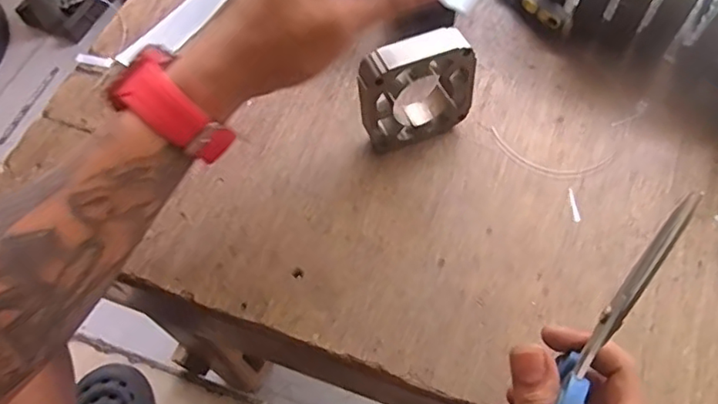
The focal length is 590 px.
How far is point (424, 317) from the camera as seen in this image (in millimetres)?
386

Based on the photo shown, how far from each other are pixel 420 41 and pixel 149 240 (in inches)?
8.98

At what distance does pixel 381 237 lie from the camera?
16.31 inches

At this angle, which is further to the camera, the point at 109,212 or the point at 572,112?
the point at 572,112

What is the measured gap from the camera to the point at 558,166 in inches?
17.09

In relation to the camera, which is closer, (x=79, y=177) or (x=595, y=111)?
(x=79, y=177)

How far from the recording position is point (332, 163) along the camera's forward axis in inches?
17.47

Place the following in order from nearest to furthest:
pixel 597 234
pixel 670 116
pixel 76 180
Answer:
pixel 76 180 < pixel 597 234 < pixel 670 116

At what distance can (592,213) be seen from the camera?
41.4 cm

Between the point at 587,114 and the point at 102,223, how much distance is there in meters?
0.351

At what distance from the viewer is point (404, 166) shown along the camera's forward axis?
0.440m

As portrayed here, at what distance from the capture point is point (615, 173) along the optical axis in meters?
0.429

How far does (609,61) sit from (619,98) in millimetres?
40

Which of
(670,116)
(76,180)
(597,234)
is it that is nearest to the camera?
(76,180)

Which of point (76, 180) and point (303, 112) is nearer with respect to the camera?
point (76, 180)

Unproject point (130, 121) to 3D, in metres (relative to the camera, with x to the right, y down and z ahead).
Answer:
(-0.117, -0.041, 0.317)

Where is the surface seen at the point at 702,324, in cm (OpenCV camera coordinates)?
(23.5, 8.4, 38.1)

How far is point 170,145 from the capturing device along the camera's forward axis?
323 mm

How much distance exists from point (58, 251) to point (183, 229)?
113 mm

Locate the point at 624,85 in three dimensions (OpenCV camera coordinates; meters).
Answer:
(0.219, -0.097, 0.468)

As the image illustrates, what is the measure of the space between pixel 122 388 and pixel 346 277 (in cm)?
53.6

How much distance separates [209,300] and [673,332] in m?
0.313

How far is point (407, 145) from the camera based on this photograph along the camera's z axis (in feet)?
1.461
